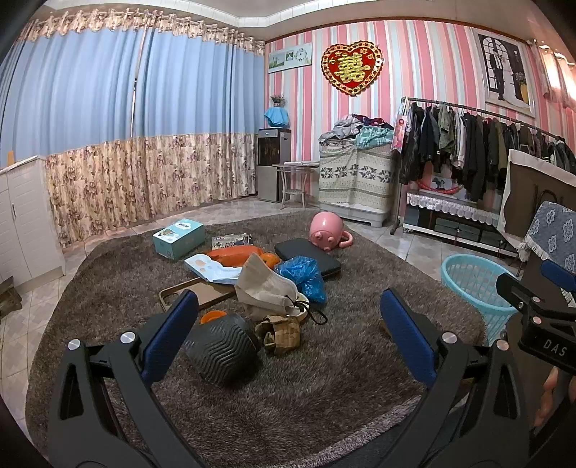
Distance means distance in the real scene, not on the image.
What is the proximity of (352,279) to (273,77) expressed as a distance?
3398mm

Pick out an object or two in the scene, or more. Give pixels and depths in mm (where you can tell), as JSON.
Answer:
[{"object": "shaggy grey-brown cover", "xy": [324, 389], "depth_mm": 184}, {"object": "pink pig mug", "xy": [326, 230], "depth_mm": 481}, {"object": "beige paper bag", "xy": [265, 288], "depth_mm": 270}, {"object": "blue plastic bag", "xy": [302, 274], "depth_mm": 329}, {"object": "black case", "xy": [306, 252]}, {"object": "black ribbed cup", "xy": [223, 347], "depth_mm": 189}]

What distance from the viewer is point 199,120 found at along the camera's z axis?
2.316 m

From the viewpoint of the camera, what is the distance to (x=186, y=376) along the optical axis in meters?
0.188

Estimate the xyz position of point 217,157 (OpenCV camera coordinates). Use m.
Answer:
(-0.901, -0.929, 2.666)

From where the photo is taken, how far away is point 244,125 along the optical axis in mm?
2815

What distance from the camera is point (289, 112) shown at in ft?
9.287

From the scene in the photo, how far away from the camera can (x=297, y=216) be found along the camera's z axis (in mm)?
674

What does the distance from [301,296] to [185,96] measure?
2.678 m

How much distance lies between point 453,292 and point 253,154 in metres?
3.091

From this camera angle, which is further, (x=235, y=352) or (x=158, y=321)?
(x=235, y=352)

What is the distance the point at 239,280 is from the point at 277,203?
8.731 ft

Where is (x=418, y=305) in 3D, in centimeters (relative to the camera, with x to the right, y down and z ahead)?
(21.7, 12.6, 30.7)

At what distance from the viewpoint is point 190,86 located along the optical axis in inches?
80.94

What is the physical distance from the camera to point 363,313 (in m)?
0.298

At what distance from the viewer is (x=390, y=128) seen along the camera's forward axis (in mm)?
1931

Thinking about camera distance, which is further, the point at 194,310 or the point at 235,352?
the point at 235,352

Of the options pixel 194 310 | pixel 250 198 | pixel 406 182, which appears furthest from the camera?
pixel 250 198
